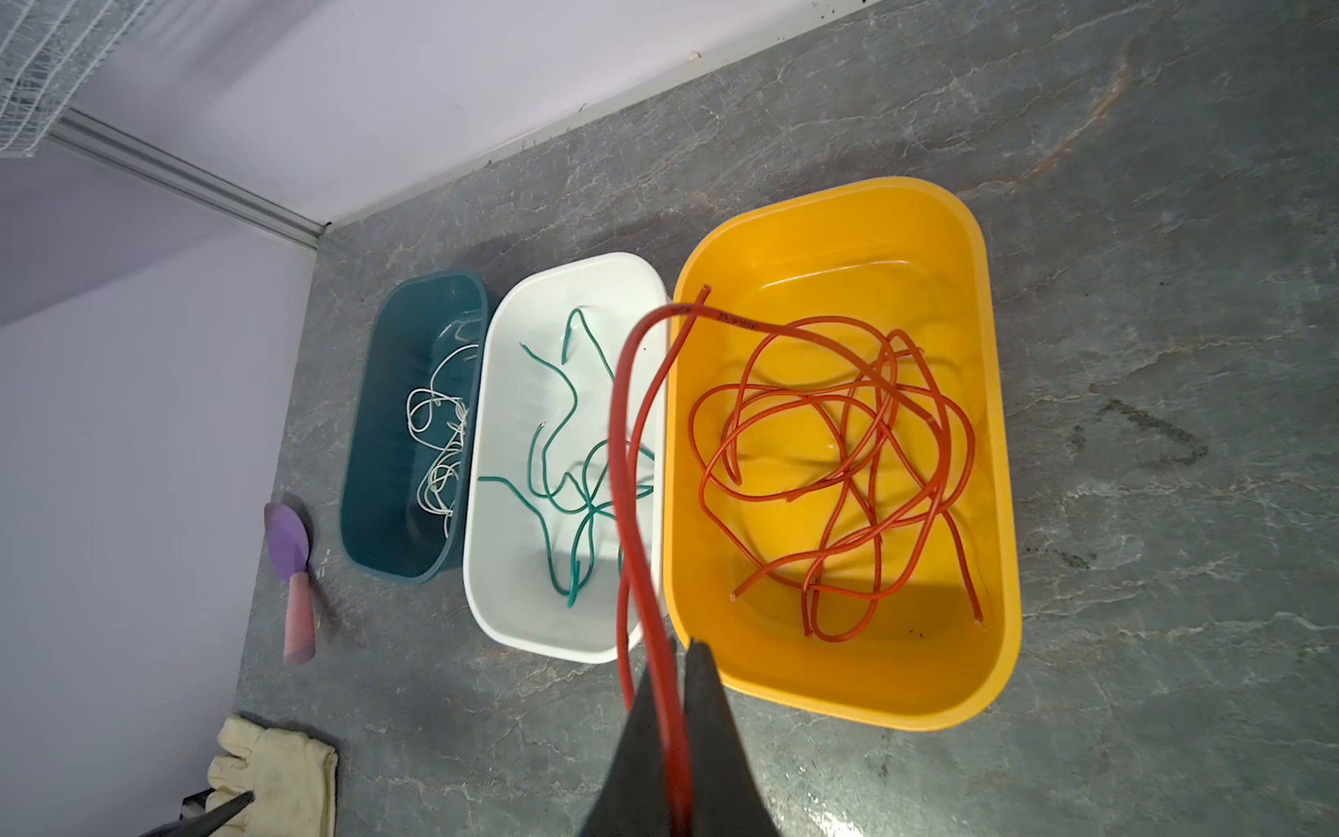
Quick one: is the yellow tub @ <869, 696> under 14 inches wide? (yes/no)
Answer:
Yes
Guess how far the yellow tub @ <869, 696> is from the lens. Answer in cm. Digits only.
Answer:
21.4
